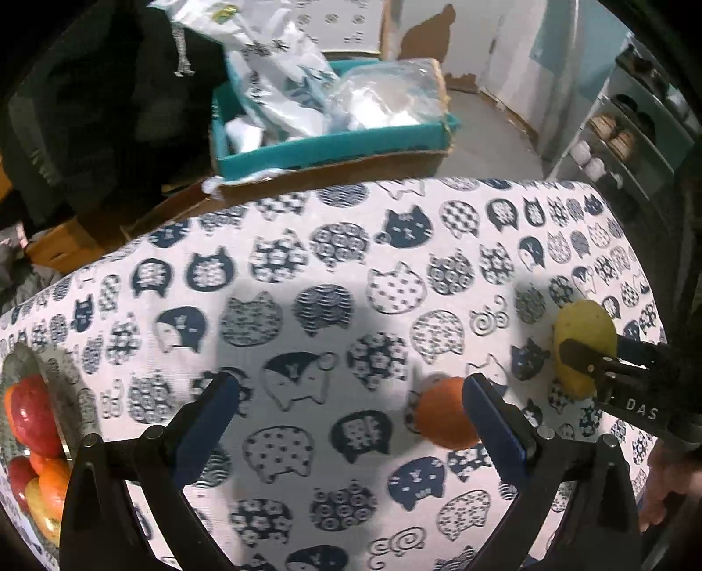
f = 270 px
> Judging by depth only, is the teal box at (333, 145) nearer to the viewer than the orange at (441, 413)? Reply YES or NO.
NO
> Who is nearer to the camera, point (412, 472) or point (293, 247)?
point (412, 472)
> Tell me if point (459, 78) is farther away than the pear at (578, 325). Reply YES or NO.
YES
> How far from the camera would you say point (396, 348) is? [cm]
approx. 17.7 centimeters
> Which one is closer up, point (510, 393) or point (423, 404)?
point (423, 404)
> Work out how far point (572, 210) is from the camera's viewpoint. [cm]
approx. 23.7 centimeters
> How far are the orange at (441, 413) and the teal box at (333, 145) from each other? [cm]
approx. 30.6 centimeters
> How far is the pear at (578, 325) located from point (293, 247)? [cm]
approx. 21.4 centimeters
